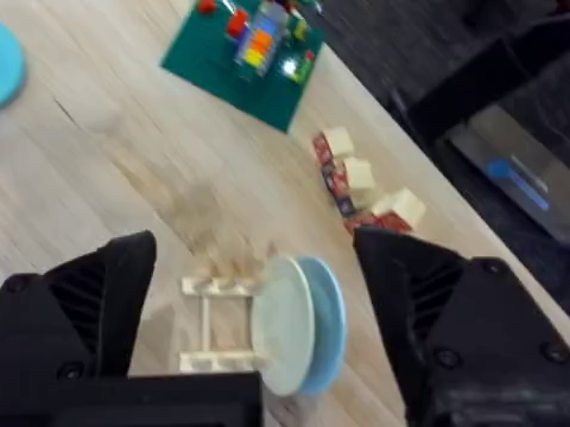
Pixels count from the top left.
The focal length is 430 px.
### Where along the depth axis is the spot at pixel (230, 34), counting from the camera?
About 0.494 metres

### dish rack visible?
Yes

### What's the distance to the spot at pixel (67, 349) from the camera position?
About 0.111 metres

